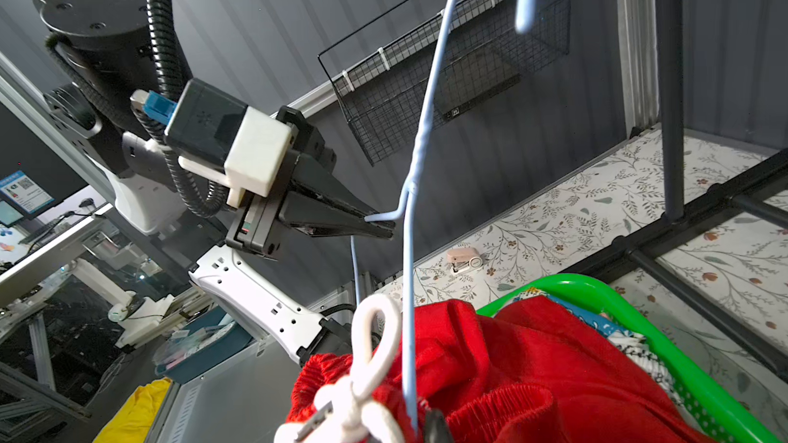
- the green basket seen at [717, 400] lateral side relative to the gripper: right
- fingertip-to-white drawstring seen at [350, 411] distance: 0.9 in
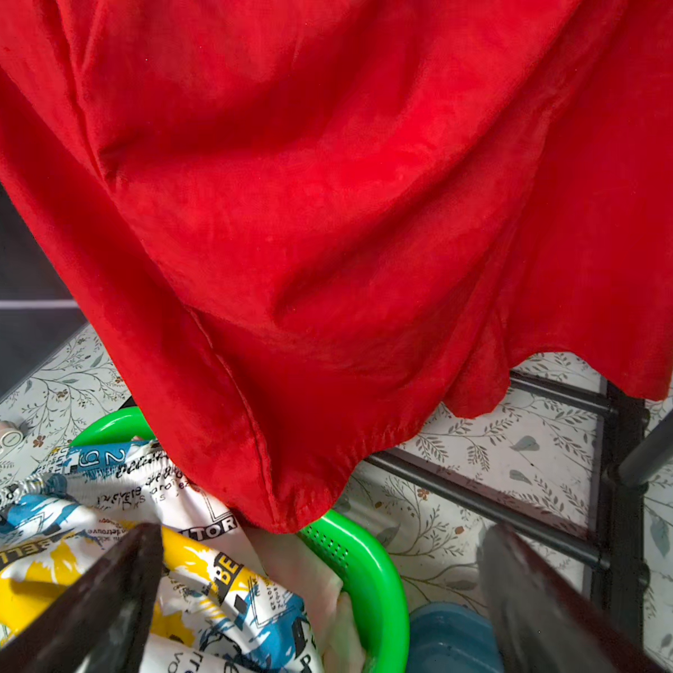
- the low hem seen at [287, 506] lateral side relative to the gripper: left
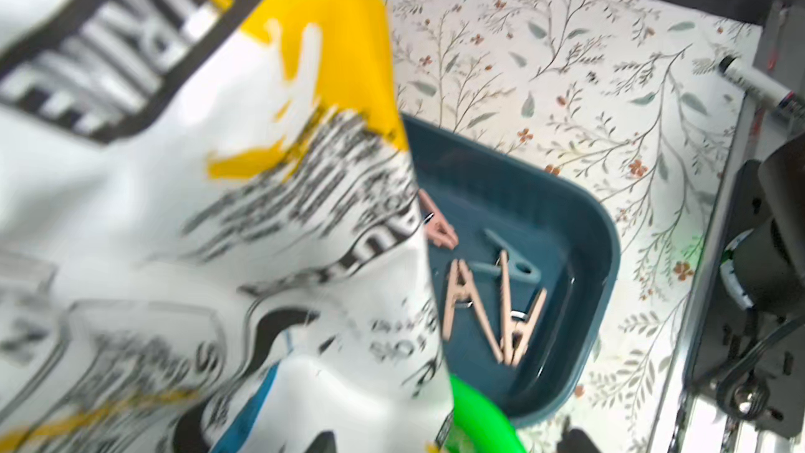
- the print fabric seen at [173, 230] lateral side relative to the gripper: left
